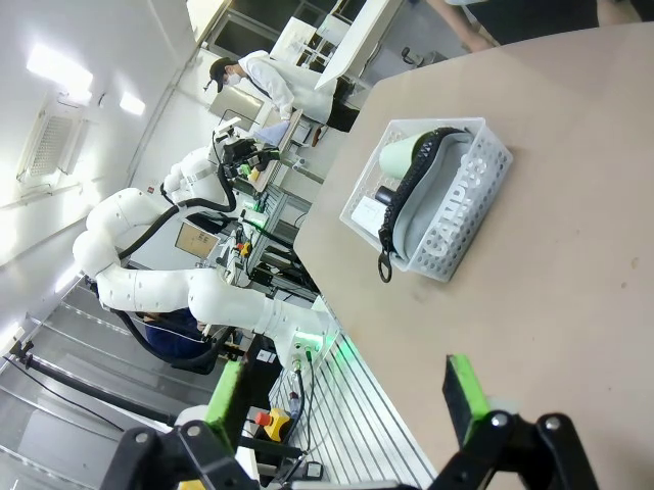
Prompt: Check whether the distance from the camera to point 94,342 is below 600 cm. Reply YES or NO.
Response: YES.

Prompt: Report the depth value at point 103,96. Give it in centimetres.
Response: 284.8 cm.

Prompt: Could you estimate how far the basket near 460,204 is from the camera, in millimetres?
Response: The depth is 438 mm.

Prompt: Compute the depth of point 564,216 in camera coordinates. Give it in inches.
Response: I'd say 13.2 in.

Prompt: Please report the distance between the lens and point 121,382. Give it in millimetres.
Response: I'd say 3400 mm.

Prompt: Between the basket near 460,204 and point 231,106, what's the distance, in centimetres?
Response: roughly 537.6 cm

